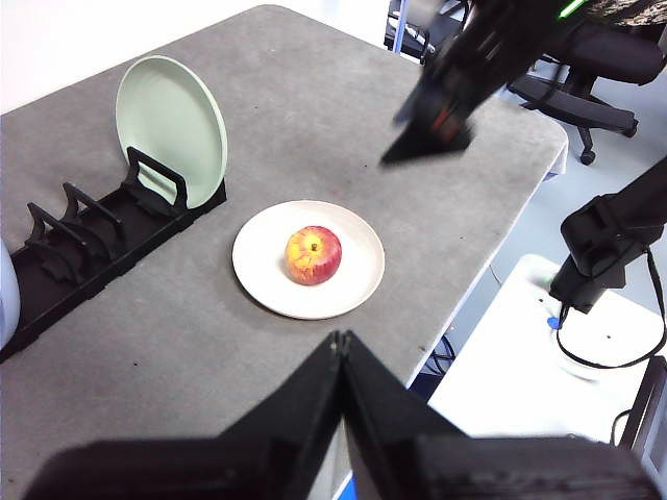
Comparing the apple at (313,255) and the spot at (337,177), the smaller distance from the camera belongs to the apple at (313,255).
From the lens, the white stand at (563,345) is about 59.7 cm away.
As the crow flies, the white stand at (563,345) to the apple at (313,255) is 33.3 cm.
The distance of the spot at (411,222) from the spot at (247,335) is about 30.2 cm.
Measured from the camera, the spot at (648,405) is 40.9 cm away.
